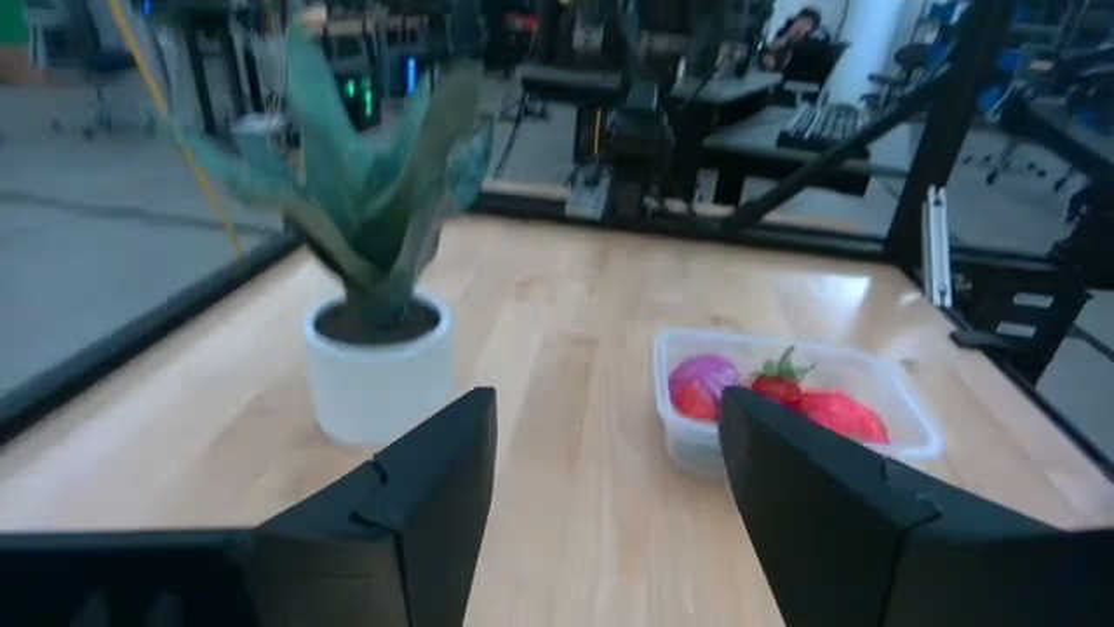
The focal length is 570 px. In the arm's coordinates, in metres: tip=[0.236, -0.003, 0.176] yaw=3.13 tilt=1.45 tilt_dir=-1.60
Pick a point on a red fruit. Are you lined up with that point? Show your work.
Red fruit: pixel (832, 410)
Going straight down, the gripper lands: below the image
Gap right in the image ~ 0.178 m
Gap up in the image ~ 0.209 m
Image right, in the arm's axes = (cos(yaw), sin(yaw)) = (cos(3.13), sin(3.13)) = (-1.000, 0.012)
Image up, in the arm's axes = (-sin(yaw), cos(yaw)) = (-0.012, -1.000)
Move = gap right * image right + gap up * image up = 0.178 * (-1.000, 0.012) + 0.209 * (-0.012, -1.000) = (-0.181, -0.207) m
Goal = tip + move = (0.236, -0.003) + (-0.181, -0.207) = (0.055, -0.210) m
Length of the move = sqrt((-0.181)**2 + (-0.207)**2) = 0.275 m
Lined up (within 0.02 m)? 0.275 >= 0.02, so no
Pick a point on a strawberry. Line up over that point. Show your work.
Strawberry: pixel (775, 382)
Going straight down, the gripper lands: below the image
Gap right in the image ~ 0.149 m
Gap up in the image ~ 0.237 m
Image right, in the arm's axes = (cos(yaw), sin(yaw)) = (cos(3.13), sin(3.13)) = (-1.000, 0.012)
Image up, in the arm's axes = (-sin(yaw), cos(yaw)) = (-0.012, -1.000)
Move = gap right * image right + gap up * image up = 0.149 * (-1.000, 0.012) + 0.237 * (-0.012, -1.000) = (-0.152, -0.235) m
Goal = tip + move = (0.236, -0.003) + (-0.152, -0.235) = (0.084, -0.238) m
Length of the move = sqrt((-0.152)**2 + (-0.235)**2) = 0.280 m
Already lined up (within 0.02 m)? 0.280 >= 0.02, so no
